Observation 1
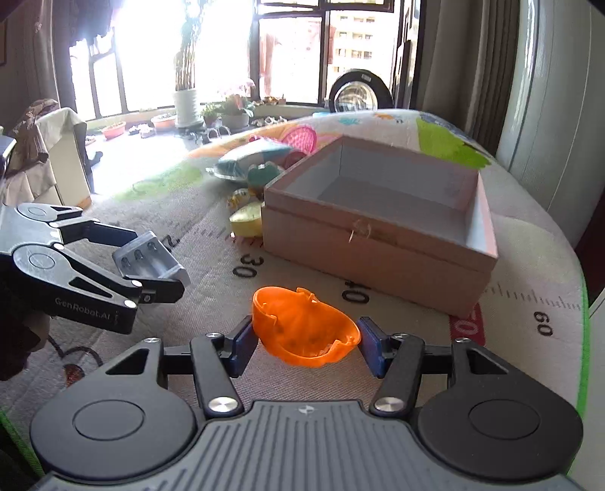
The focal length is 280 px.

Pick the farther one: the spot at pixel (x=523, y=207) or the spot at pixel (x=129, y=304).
the spot at pixel (x=523, y=207)
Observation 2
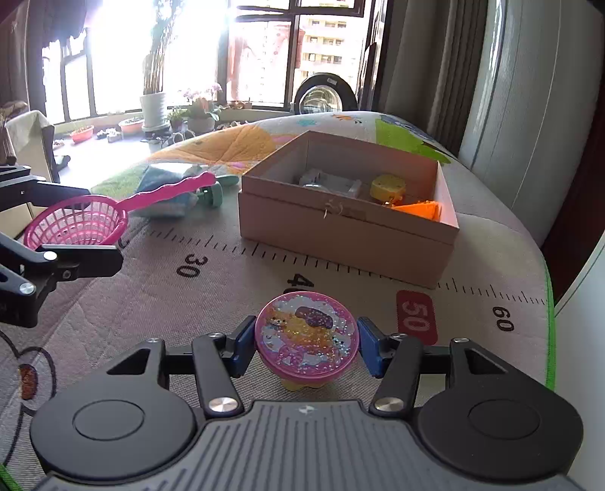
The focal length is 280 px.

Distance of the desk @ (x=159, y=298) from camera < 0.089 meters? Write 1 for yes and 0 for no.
0
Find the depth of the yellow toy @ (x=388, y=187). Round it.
0.35 meters
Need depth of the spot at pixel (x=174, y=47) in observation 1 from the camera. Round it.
2.03 meters
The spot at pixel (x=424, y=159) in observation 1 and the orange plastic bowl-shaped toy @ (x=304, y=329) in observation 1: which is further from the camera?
the spot at pixel (x=424, y=159) in observation 1
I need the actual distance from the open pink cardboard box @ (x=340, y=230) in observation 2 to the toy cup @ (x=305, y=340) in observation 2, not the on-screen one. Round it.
0.13 meters
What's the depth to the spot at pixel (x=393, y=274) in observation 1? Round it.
0.22 meters
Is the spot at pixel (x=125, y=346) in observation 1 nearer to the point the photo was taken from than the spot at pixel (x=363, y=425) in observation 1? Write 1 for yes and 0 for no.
0
